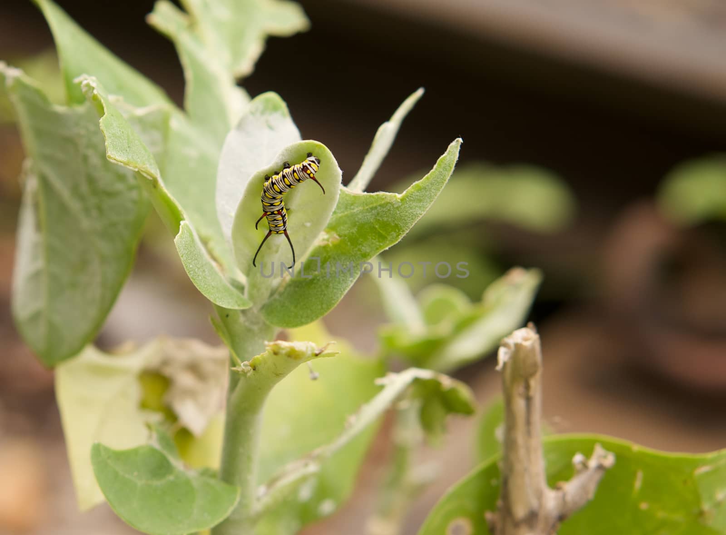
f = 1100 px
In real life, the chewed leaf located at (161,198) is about 63 mm long.
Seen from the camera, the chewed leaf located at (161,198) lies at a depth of 257 mm.
